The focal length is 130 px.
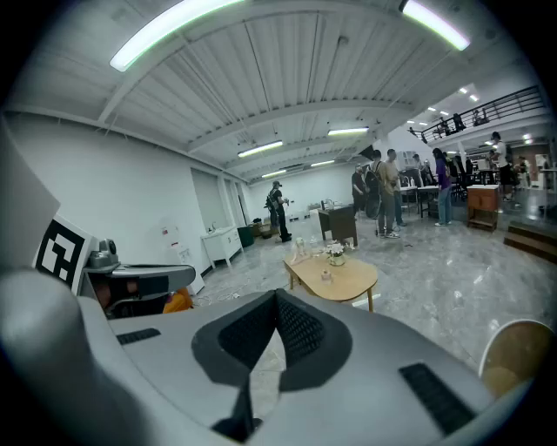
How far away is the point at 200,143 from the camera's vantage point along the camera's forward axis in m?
2.22

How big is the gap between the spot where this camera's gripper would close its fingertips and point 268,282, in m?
1.84

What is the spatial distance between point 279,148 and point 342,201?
3285mm

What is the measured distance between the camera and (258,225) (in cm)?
478.8

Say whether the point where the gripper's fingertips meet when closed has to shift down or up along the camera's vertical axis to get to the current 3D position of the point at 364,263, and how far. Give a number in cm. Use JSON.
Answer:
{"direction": "down", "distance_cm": 23.6}

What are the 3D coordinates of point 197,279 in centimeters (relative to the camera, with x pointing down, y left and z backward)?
(87.3, 131.6, -189.3)

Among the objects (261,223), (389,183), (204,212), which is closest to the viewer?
(389,183)

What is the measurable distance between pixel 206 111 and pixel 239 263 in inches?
115.46

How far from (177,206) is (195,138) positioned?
4.781 ft

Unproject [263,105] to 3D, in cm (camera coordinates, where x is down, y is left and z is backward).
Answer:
(-213.0, 26.0, -184.7)

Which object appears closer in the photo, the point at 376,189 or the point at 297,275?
the point at 297,275

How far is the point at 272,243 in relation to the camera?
3668 mm

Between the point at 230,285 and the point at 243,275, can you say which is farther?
the point at 243,275

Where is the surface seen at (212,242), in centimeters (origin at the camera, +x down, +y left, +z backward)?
(34.9, 138.2, -262.0)

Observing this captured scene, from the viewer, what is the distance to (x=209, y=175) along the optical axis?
3.63m

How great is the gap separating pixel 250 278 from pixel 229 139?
3038 millimetres

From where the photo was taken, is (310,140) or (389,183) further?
(310,140)

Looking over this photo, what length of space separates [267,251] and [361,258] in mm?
2044

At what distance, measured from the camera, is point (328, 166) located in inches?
195.39

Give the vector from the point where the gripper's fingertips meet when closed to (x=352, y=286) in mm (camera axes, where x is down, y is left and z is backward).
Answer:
(315, -462, -600)

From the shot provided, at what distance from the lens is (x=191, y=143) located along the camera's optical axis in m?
2.23

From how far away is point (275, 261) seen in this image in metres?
2.45

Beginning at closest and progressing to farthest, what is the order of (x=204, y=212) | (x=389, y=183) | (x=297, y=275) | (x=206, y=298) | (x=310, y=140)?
(x=297, y=275) → (x=206, y=298) → (x=389, y=183) → (x=204, y=212) → (x=310, y=140)

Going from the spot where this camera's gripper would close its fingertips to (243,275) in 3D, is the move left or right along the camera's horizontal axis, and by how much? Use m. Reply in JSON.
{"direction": "left", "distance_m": 0.589}

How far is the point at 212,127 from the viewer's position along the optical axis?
6.758ft

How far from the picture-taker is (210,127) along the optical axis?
202.5 centimetres

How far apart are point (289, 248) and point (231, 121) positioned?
2915 millimetres
